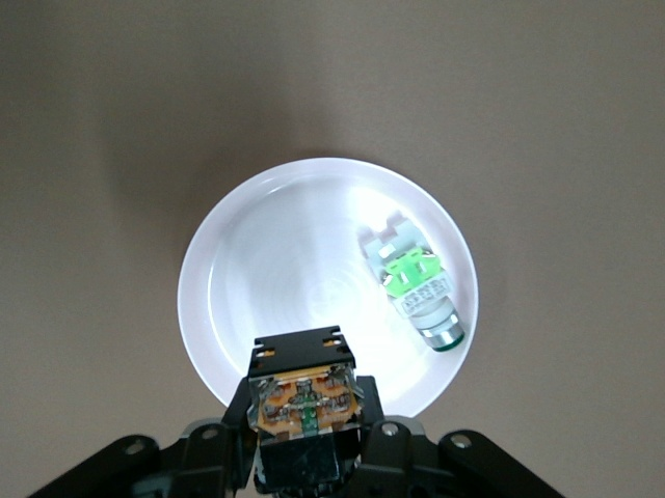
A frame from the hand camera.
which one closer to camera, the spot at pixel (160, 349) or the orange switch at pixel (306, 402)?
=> The orange switch at pixel (306, 402).
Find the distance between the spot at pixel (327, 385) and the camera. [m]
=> Roughly 0.129 meters.
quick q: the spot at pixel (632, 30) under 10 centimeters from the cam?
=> Nope.
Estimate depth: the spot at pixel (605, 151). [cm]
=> Roughly 25.1 centimeters.
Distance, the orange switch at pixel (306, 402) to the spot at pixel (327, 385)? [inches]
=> Roughly 0.3 inches.
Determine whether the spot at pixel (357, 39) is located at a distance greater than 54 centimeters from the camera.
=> Nope.
